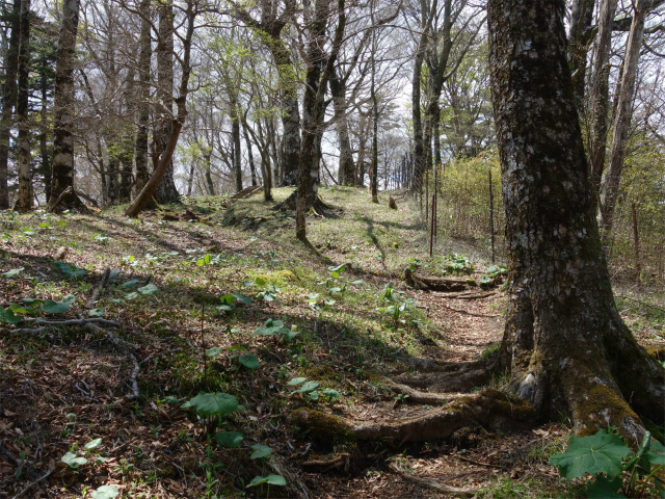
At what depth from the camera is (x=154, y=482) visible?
2020 mm

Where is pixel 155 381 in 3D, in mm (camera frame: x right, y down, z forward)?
(-1240, 920, 2699)

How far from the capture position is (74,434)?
2.15 m

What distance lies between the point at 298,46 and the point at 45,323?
24.9 ft

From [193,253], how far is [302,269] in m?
1.94

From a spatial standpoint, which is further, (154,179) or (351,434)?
(154,179)

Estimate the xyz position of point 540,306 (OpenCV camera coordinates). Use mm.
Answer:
(1511, 411, 2797)

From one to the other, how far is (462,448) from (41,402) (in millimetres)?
2633

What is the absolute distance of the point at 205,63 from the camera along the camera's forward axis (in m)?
12.5

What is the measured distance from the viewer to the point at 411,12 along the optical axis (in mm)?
15477

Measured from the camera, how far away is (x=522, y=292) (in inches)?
115

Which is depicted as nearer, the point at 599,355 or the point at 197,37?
the point at 599,355

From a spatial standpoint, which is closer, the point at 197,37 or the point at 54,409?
the point at 54,409

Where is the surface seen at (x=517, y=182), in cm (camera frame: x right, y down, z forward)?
(137, -50, 286)

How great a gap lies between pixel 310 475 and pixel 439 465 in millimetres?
821

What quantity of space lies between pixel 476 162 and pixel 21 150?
43.7ft

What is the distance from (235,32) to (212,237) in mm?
7157

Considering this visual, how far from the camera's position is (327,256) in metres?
9.43

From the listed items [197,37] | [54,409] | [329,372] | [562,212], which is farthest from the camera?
[197,37]

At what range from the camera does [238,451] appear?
2.29 metres

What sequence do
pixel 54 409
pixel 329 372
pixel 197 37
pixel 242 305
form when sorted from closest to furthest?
pixel 54 409
pixel 329 372
pixel 242 305
pixel 197 37

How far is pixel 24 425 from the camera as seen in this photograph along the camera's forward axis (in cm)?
207

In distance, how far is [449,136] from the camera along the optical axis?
83.5 feet
